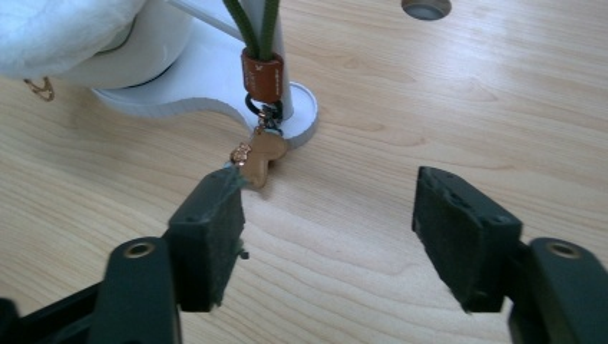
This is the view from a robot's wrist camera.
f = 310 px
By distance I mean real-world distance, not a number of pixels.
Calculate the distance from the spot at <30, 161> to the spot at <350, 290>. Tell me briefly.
approx 27.3 centimetres

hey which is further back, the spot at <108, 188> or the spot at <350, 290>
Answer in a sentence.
It's the spot at <108, 188>.

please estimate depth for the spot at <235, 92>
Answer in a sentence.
That's 25.7 centimetres.

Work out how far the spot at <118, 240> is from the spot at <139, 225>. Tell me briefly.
About 1.7 centimetres apart.

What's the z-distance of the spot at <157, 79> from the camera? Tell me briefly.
Roughly 26.9 centimetres from the viewpoint.

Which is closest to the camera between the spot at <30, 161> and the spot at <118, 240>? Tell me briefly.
Should be the spot at <118, 240>.

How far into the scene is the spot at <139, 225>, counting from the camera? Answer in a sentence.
The spot at <139, 225> sits about 22.3 centimetres away.

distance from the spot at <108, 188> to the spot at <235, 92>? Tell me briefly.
Approximately 12.4 centimetres.

